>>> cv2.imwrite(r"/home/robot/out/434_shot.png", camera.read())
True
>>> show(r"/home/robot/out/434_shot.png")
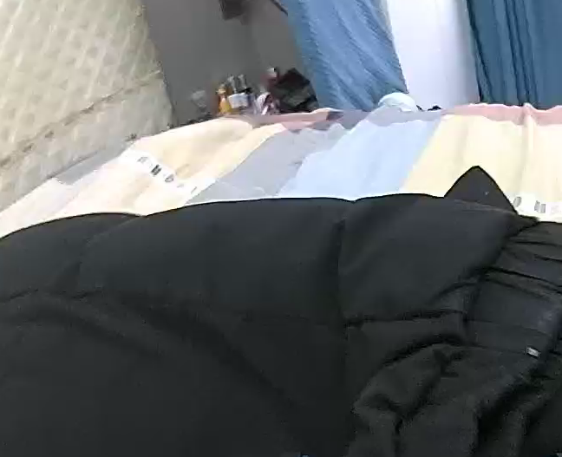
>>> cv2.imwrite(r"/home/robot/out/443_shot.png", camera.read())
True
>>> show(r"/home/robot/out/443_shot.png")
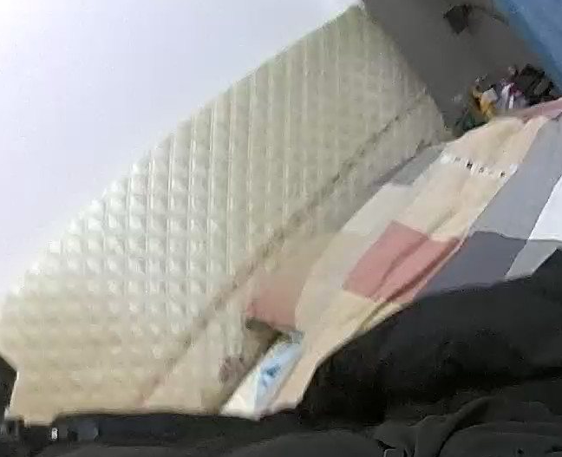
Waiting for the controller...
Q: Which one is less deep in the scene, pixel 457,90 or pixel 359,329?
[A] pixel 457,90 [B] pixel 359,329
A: B
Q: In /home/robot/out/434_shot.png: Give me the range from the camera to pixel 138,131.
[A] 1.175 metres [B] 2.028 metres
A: A
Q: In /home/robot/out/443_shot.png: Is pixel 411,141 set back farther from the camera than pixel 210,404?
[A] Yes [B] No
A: A
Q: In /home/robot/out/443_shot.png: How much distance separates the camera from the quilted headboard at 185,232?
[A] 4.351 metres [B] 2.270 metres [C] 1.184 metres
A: C
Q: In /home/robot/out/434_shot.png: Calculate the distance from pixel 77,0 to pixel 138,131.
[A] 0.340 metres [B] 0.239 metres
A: A
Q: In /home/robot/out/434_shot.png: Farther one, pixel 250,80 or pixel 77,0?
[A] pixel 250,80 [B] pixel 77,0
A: A
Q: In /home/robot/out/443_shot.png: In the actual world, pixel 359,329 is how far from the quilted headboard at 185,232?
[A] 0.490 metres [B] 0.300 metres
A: A
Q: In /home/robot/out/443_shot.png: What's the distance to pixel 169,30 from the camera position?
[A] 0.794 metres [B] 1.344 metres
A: B
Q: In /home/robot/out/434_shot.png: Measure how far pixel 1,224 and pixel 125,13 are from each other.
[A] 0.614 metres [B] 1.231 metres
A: A
